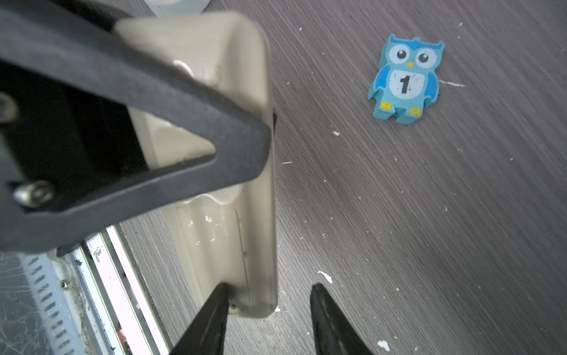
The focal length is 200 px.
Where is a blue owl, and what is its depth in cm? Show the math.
Location: (404, 88)
Edges: (377, 75), (438, 85)
Apparent span = sqrt((438 - 377)^2 + (85 - 75)^2) = 62 px
True span: about 5.3 cm
Distance = focal length * true span / apparent span = 200 * 5.3 / 62 = 17.1 cm
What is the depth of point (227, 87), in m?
0.056
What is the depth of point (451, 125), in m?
0.190
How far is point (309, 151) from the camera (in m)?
0.207
